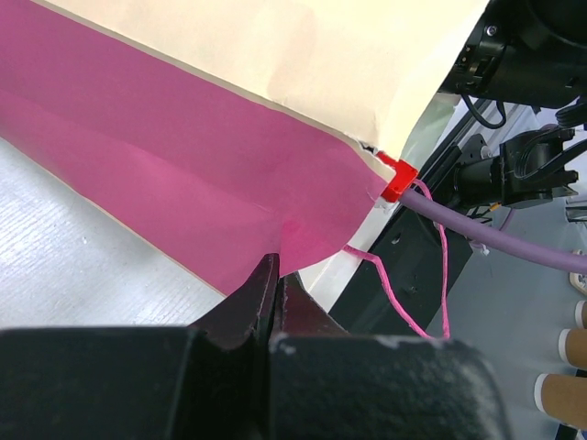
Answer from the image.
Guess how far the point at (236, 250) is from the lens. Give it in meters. 0.153 m
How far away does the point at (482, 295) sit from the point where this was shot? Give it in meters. 0.539 m
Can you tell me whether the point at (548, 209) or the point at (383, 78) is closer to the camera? the point at (383, 78)
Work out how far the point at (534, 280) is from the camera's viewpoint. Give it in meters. 0.626 m
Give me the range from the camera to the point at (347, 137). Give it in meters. 0.095 m
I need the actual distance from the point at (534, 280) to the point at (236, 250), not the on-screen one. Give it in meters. 0.658 m
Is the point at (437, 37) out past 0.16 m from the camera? no
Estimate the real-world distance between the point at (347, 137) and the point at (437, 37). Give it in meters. 0.035 m
